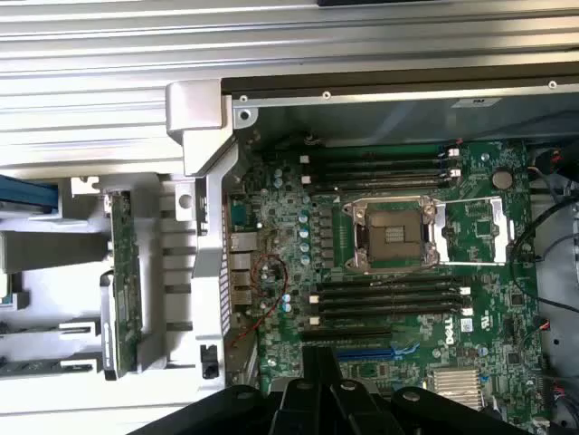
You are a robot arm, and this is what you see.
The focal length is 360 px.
From this vantage point, how far off is the motherboard @ (280, 209)? About 14.2 in
What depth would a depth sensor at the camera report for point (337, 147)? About 14.2 in
Estimate how far from the lens point (143, 308) is. About 14.5 in
Tell me the distance from the camera to point (386, 235). About 14.1 in
Using depth, how far is the motherboard @ (280, 209) from point (26, 308)? About 11.2 in
Compute the norm of the vector from point (52, 103) to point (386, 235). About 15.2 in
